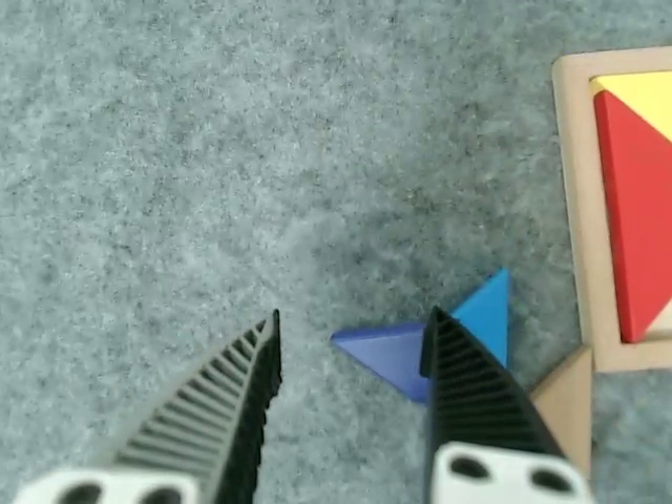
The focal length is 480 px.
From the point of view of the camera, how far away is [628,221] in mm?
172

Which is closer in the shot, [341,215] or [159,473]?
[159,473]

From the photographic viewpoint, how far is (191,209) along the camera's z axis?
0.182m

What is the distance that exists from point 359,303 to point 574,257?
85mm

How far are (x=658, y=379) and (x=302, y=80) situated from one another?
0.569ft

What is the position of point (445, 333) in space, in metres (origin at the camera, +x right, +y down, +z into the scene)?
(0.028, 0.020, 0.113)

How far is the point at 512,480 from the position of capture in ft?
0.231

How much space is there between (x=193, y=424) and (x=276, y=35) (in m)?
0.155

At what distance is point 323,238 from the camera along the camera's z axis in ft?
0.597

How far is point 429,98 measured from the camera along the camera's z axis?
188mm

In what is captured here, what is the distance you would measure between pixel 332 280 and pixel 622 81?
12.9cm

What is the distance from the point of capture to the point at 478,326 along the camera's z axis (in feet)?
0.550

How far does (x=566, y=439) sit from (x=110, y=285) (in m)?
0.175

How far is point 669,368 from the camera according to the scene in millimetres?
172

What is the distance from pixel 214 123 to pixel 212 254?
0.166 ft

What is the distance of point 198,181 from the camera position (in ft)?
0.599

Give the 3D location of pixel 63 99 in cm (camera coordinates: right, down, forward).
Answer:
(-10.0, -5.7, 18.4)

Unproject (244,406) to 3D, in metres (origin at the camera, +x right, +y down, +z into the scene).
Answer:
(-0.015, 0.030, 0.091)

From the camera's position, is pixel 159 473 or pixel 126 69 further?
pixel 126 69

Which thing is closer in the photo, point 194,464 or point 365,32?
point 194,464

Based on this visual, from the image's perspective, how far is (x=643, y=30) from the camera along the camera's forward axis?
0.602 ft
